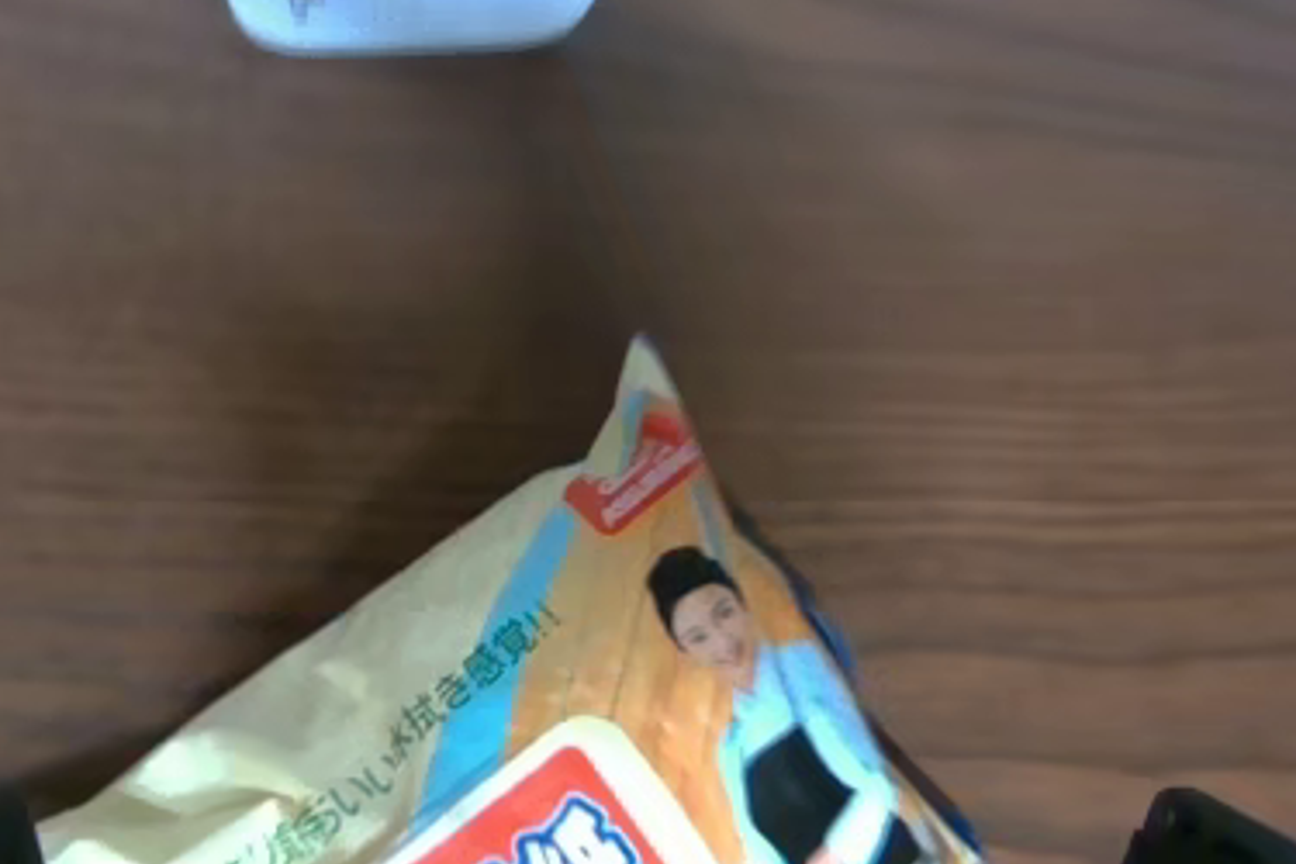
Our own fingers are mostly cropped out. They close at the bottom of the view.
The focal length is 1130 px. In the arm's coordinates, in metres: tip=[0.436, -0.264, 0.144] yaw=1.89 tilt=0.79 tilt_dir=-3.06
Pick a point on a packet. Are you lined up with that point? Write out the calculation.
Packet: at (540, 817)
Where the gripper would land if it went straight down: (426, 832)
Offset right in the image ≈ 0.019 m
Offset up in the image ≈ 0.003 m
Image right, in the arm's axes = (cos(yaw), sin(yaw)) = (cos(1.89), sin(1.89)) = (-0.314, 0.949)
Image up, in the arm's axes = (-sin(yaw), cos(yaw)) = (-0.949, -0.314)
Move = offset right × image right + offset up × image up = 0.019 × (-0.314, 0.949) + 0.003 × (-0.949, -0.314) = (-0.009, 0.017) m
Goal = tip + move = (0.436, -0.264) + (-0.009, 0.017) = (0.427, -0.247) m
Distance to move = √((-0.009)² + 0.017²) = 0.019 m
Lined up (within 0.02 m)? 0.019 < 0.02, so yes
